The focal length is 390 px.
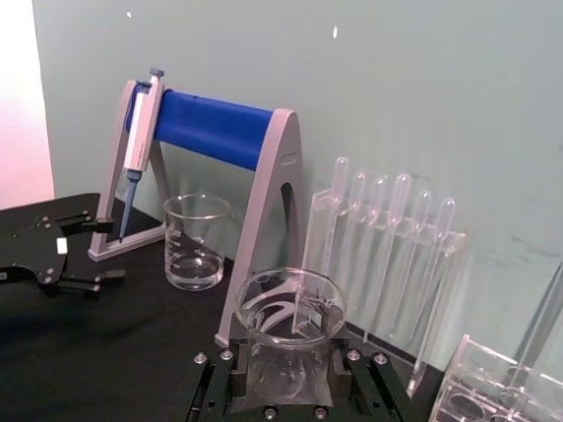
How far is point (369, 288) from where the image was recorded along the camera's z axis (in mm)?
490

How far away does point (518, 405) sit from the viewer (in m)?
0.398

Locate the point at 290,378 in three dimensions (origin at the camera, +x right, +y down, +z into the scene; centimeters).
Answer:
(0.3, 6.1, 14.2)

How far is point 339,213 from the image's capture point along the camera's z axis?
0.416 metres

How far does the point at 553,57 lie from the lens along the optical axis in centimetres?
32.6

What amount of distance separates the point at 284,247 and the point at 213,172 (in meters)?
0.176

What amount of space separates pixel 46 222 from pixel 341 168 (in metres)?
0.309

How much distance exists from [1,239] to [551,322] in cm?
52.9

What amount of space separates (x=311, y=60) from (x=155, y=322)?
374 millimetres

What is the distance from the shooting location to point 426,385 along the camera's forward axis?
17.03 inches

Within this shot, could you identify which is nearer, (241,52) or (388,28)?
(388,28)

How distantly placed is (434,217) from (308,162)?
181 millimetres

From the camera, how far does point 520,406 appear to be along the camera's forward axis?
1.305 feet

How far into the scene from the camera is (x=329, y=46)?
0.448 m

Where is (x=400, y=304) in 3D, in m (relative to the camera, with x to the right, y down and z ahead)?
(0.141, 0.111, 0.468)

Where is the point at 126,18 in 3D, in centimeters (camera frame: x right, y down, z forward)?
(-27.4, -34.2, 66.5)

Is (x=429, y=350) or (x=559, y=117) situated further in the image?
(x=429, y=350)

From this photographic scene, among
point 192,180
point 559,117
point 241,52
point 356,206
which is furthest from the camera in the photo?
point 192,180

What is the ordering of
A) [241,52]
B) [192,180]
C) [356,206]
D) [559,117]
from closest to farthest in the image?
[559,117] → [356,206] → [241,52] → [192,180]

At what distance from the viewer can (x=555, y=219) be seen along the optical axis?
35.5cm

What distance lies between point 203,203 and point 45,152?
0.668 meters

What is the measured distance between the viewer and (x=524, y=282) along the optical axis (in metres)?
0.385

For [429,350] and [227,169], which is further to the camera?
[227,169]
